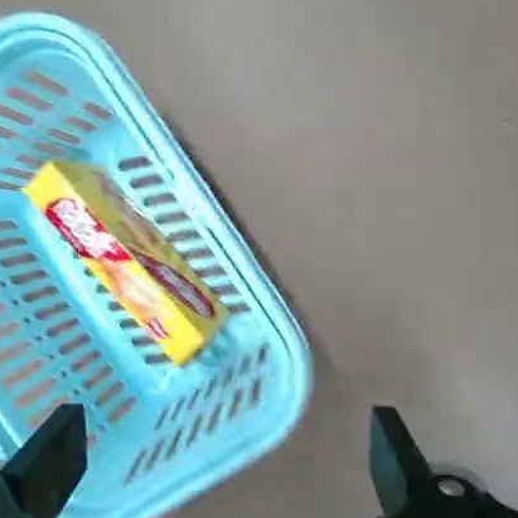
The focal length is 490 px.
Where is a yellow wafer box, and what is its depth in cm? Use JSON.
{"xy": [126, 253], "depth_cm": 40.3}
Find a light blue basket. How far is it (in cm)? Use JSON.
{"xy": [0, 318], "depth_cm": 40.5}
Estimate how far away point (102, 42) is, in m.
0.309
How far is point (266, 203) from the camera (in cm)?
47.6
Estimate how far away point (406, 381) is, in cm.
47.4
